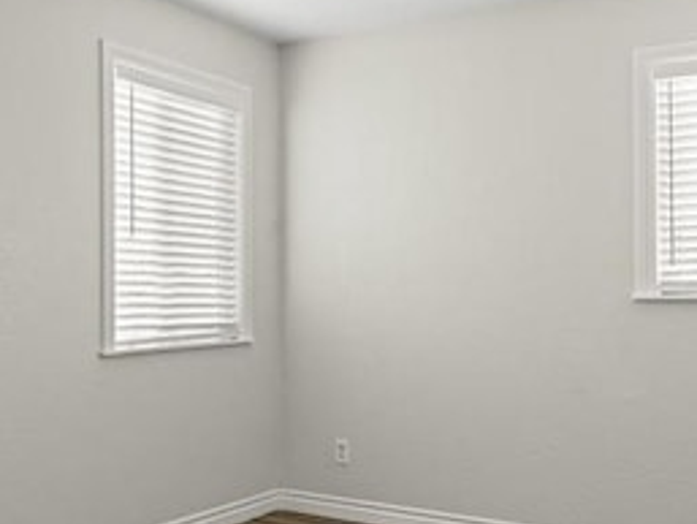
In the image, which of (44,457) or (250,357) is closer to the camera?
(44,457)

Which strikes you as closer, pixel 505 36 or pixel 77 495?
pixel 77 495

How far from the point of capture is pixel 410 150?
4.93 metres

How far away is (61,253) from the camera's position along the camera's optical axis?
12.7 ft

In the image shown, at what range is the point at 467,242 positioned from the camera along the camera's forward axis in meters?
4.77

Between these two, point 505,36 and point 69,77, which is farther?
point 505,36

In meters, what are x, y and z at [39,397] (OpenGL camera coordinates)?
(-1.24, -0.54, -3.73)

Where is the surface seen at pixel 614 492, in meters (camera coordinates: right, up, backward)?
(1.17, -1.03, -4.37)

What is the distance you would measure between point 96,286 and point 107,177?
47cm

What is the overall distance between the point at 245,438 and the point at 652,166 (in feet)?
7.69

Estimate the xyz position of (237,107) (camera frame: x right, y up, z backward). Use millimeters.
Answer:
(-580, 787, -4971)

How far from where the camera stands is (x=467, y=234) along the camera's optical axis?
4.77 m

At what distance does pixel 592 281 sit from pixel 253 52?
2084 mm

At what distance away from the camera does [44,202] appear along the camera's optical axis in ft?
12.4

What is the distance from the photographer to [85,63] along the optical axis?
13.2 ft

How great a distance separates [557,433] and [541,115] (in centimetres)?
146

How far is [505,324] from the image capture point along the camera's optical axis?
15.3ft

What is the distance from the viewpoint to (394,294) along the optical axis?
16.2 feet

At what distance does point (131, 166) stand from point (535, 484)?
2.36 m

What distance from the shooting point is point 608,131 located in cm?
445

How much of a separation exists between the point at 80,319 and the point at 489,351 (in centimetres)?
195
